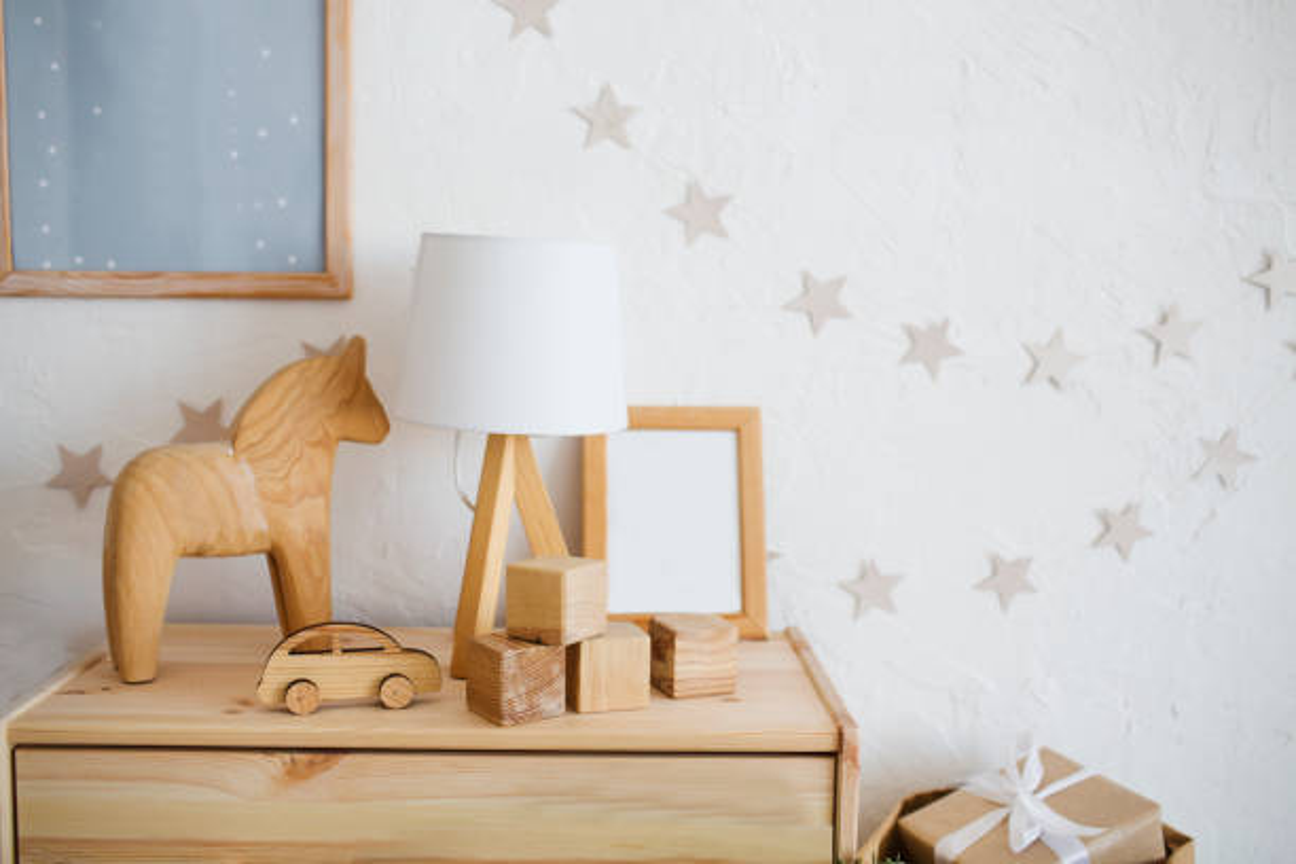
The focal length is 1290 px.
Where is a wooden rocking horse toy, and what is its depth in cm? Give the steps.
Location: (236, 502)
Opposite edges: (109, 630), (367, 380)
Span in the image = √((367 - 109)² + (630 - 380)²) = 359 px
Actual span ≈ 29.2 cm
Depth = focal length × actual span / span in the image = 1290 × 29.2 / 359 = 104.9 cm
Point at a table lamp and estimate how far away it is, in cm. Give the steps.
Location: (511, 382)
Opposite edges: (460, 674), (524, 242)
Span in the image = √((524 - 460)² + (674 - 242)²) = 437 px
Actual span ≈ 33.6 cm
Depth = focal length × actual span / span in the image = 1290 × 33.6 / 437 = 99.2 cm
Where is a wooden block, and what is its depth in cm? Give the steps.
Location: (515, 680)
Opposite edges: (469, 666), (564, 695)
Span in the image = √((564 - 469)² + (695 - 666)²) = 99 px
Actual span ≈ 7.4 cm
Depth = focal length × actual span / span in the image = 1290 × 7.4 / 99 = 96.4 cm
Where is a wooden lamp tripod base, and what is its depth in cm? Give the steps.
Location: (494, 534)
Opposite edges: (460, 676), (530, 439)
Span in the image = √((530 - 460)² + (676 - 439)²) = 247 px
Actual span ≈ 20.2 cm
Depth = focal length × actual span / span in the image = 1290 × 20.2 / 247 = 105.5 cm
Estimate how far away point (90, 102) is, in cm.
116.9
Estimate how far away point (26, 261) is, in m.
1.184
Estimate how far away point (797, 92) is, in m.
1.201
